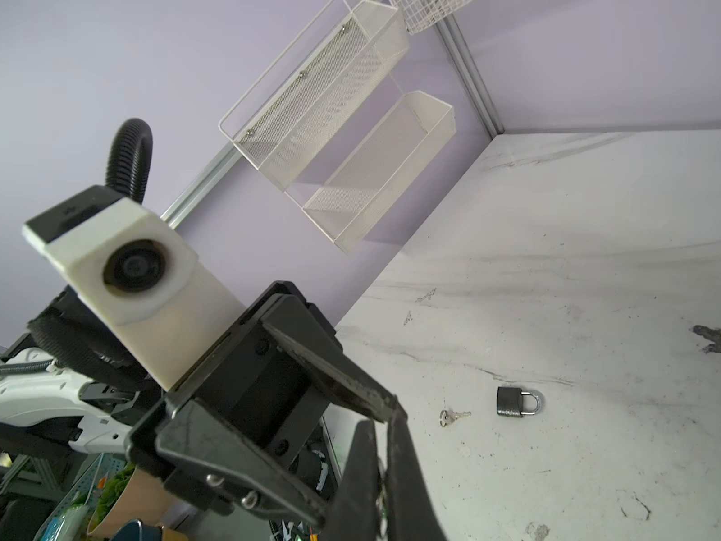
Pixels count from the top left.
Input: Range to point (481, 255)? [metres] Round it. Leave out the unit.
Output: 0.54
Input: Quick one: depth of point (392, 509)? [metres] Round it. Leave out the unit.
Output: 0.06
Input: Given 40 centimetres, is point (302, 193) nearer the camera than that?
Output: No
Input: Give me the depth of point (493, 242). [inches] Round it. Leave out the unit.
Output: 21
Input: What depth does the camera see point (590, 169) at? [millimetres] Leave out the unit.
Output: 483
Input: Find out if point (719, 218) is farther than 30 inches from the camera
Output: No
